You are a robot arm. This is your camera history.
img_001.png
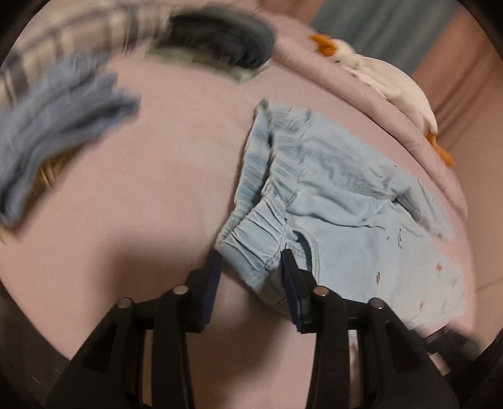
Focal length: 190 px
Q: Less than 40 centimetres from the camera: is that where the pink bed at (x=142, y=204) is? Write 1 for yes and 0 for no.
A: 1
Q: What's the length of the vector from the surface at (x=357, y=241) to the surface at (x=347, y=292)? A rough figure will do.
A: 6 centimetres
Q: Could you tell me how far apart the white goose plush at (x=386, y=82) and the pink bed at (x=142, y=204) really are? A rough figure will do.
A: 81 centimetres
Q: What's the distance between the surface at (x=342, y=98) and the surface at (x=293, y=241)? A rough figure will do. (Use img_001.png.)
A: 45 centimetres
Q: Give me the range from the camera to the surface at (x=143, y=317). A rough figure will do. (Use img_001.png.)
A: 6 centimetres
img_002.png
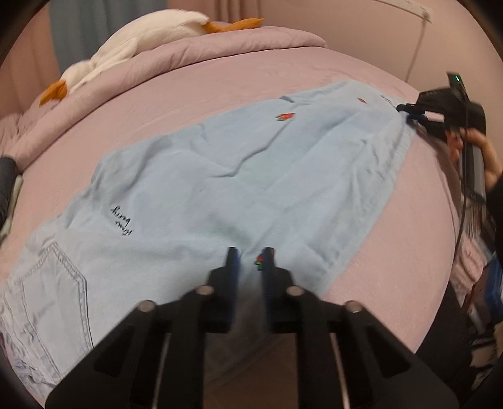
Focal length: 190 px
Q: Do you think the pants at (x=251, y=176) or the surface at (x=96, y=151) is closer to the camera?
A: the pants at (x=251, y=176)
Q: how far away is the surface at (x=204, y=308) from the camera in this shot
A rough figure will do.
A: 7 centimetres
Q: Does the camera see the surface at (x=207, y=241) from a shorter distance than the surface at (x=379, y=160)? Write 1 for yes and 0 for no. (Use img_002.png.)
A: 1
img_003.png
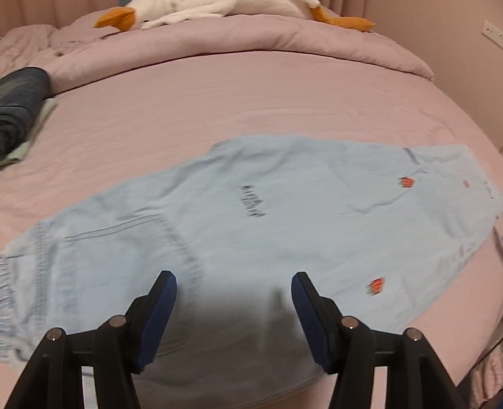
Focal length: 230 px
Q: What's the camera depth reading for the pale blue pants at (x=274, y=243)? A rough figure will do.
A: 17 centimetres
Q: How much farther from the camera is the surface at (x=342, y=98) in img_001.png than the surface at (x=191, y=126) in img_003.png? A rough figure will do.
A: 15 centimetres
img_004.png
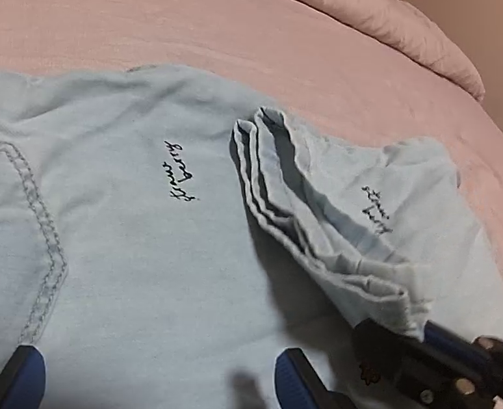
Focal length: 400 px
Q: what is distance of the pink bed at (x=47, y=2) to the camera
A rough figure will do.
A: 25 centimetres
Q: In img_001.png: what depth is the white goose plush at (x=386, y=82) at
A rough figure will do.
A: 47 centimetres
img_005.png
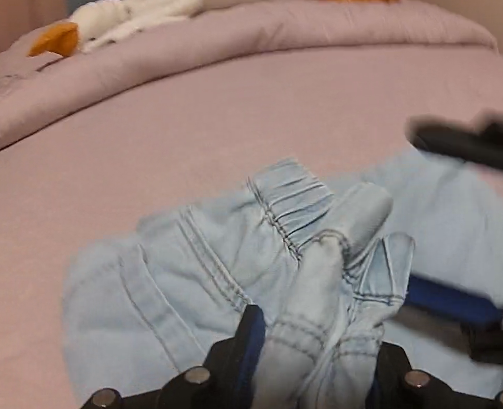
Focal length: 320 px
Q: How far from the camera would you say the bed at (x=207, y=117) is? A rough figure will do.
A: 36 centimetres
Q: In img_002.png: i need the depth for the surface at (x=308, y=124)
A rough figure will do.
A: 19 centimetres
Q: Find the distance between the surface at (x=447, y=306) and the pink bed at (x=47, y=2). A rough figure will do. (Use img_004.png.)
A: 33 centimetres
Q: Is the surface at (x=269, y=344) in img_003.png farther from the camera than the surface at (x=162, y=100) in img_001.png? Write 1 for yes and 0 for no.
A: 0
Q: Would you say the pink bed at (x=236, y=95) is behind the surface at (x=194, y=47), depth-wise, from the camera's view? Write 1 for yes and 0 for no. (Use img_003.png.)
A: 0
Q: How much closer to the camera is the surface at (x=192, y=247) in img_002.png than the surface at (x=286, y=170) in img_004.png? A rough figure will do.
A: 8 centimetres
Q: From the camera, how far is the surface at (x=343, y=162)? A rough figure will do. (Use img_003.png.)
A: 23 centimetres
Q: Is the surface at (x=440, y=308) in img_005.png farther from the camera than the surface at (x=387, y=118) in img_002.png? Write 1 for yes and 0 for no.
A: 0
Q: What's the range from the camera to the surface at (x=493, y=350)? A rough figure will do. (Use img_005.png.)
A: 11 centimetres
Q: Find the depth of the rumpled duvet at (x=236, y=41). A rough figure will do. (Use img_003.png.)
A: 42 centimetres
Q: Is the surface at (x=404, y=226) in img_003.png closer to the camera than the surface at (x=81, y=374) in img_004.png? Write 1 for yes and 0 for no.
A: 0
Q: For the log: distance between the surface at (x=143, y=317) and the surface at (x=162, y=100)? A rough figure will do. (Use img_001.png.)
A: 26 centimetres
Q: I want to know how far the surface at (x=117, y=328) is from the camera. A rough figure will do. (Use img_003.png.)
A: 6 centimetres
